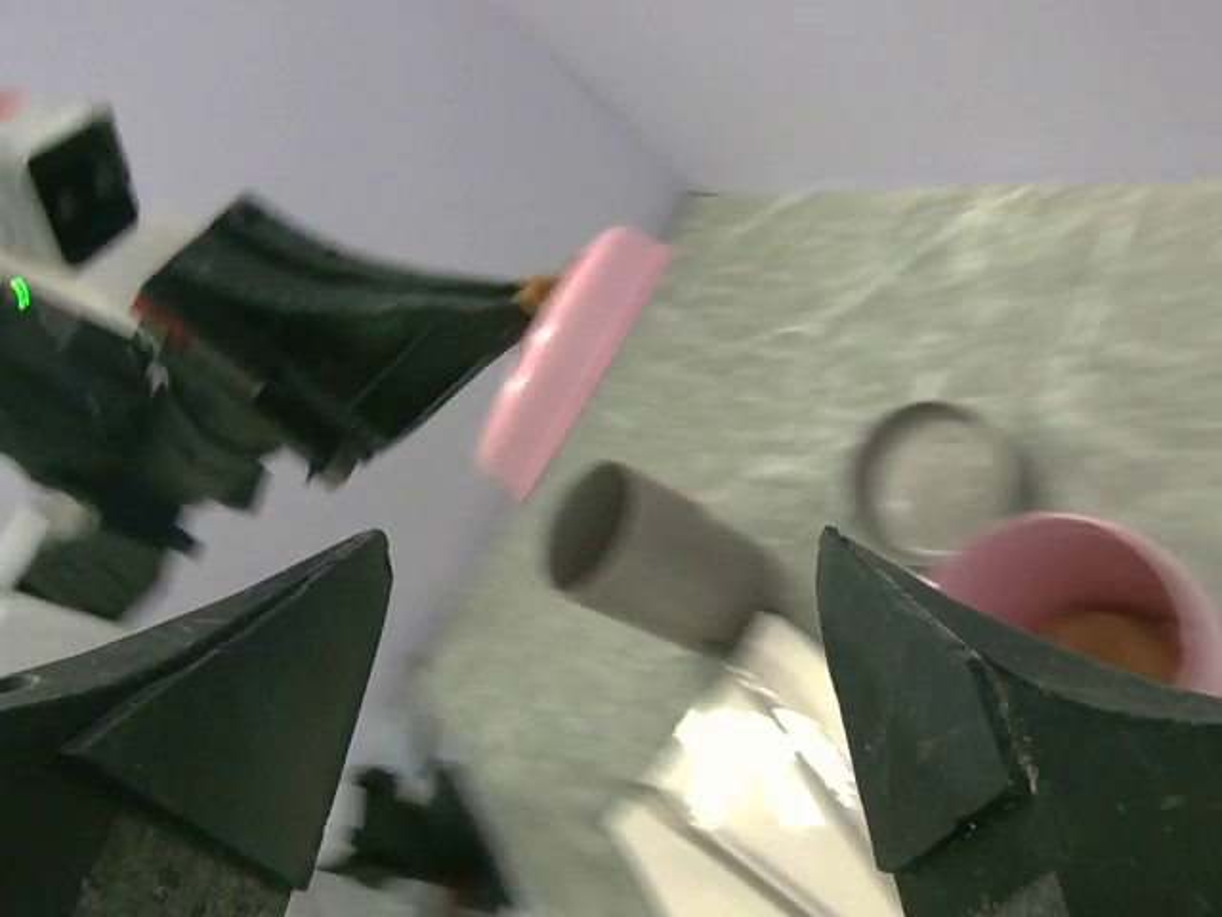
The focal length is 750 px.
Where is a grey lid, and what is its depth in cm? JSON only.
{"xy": [940, 476], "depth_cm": 52.6}
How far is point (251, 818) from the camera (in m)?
0.096
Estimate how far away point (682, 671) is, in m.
0.624
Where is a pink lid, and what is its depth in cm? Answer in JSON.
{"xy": [575, 339], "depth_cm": 23.7}
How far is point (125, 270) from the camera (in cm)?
24.9
